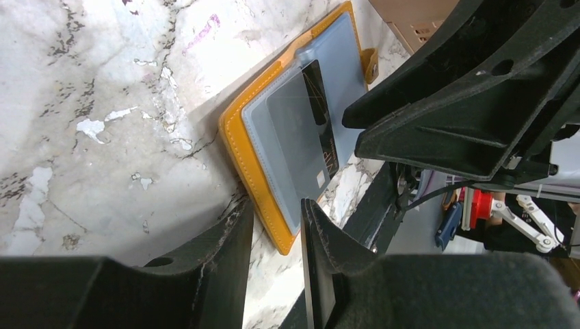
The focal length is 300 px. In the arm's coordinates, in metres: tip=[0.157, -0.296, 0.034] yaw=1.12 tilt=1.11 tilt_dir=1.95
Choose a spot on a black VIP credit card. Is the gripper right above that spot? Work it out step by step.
Black VIP credit card: at (310, 71)
Spot straight below the gripper: (245, 198)
Error right in the picture ≈ 0.049 m
Error up in the picture ≈ 0.073 m
Picture right, in the arm's axes = (cos(yaw), sin(yaw)) = (cos(1.12), sin(1.12)) = (0.436, 0.900)
Picture up, in the arm's axes = (-sin(yaw), cos(yaw)) = (-0.900, 0.436)
Move = error right * picture right + error up * picture up = 0.049 * (0.436, 0.900) + 0.073 * (-0.900, 0.436) = (-0.044, 0.076) m
New position = tip + move = (0.157, -0.296) + (-0.044, 0.076) = (0.113, -0.220) m
Length of the move = sqrt((-0.044)^2 + 0.076^2) = 0.088 m
Lined up (within 0.02 m)? 0.088 >= 0.02, so no
